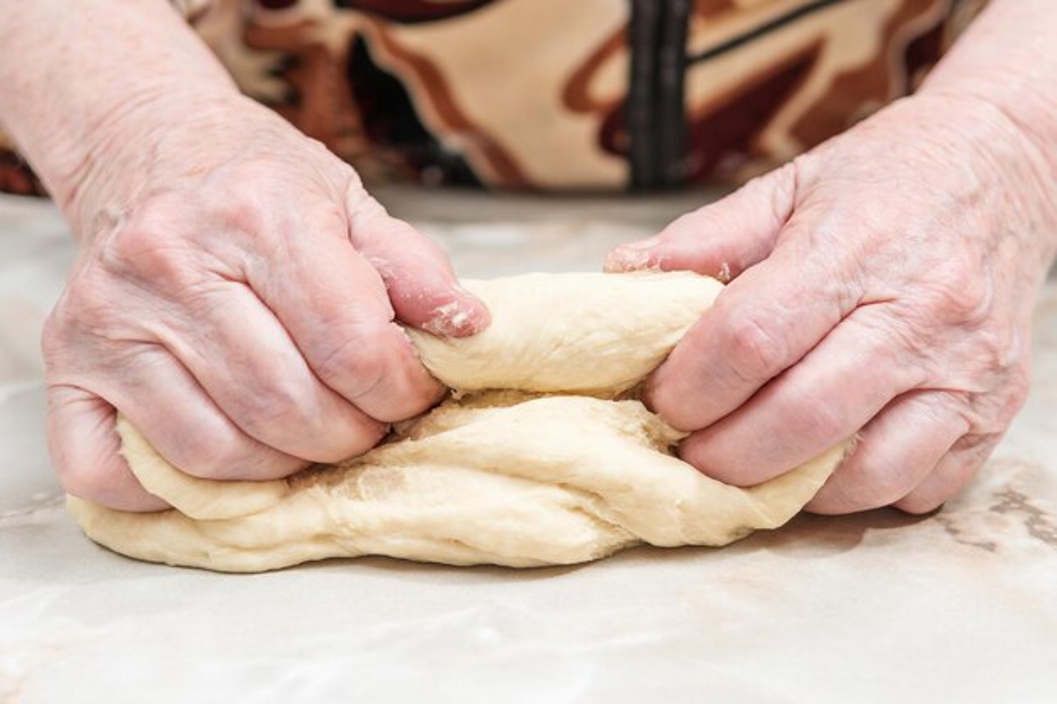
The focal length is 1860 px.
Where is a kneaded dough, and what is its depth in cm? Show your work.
Location: (487, 449)
Edges: (95, 537), (838, 449)
Apparent size = sqrt((838 - 95)^2 + (537 - 449)^2) = 748 px
Real size: about 18.5 cm
Depth = focal length * real size / apparent size = 1860 * 18.5 / 748 = 46.0 cm
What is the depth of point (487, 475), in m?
0.460
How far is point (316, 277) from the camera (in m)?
0.441
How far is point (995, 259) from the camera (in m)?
0.475
